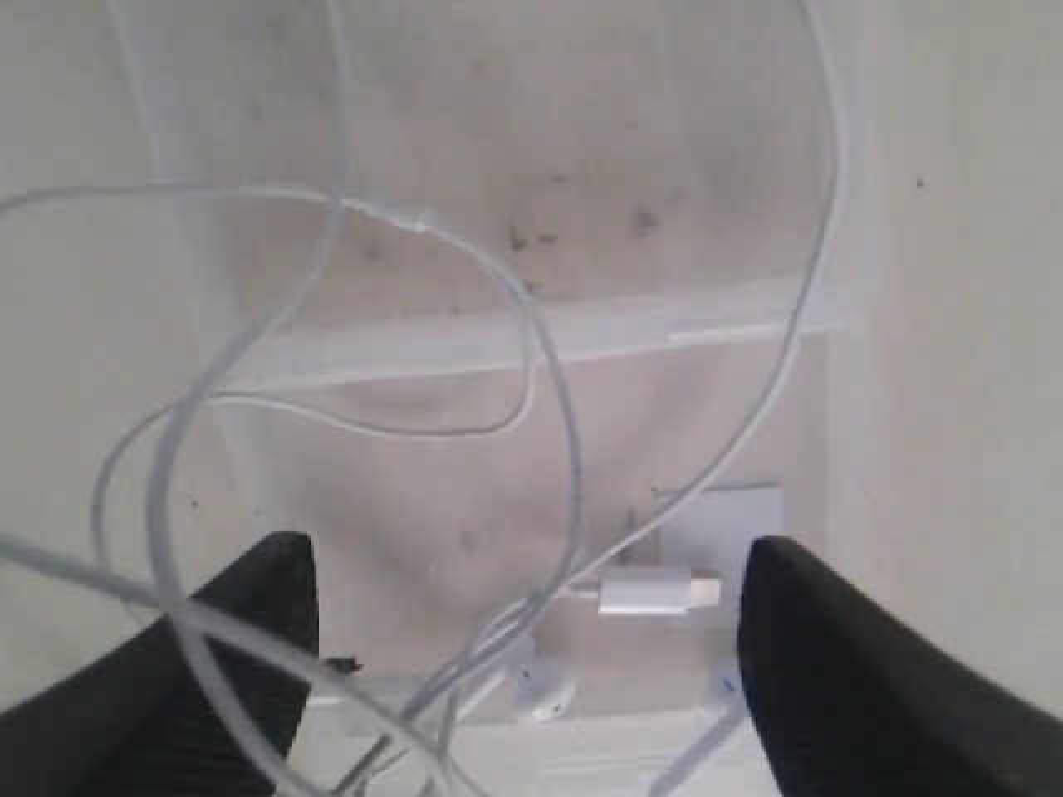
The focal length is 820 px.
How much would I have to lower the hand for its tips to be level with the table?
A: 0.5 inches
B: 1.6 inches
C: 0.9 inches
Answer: B
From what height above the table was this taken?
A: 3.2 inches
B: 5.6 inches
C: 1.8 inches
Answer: B
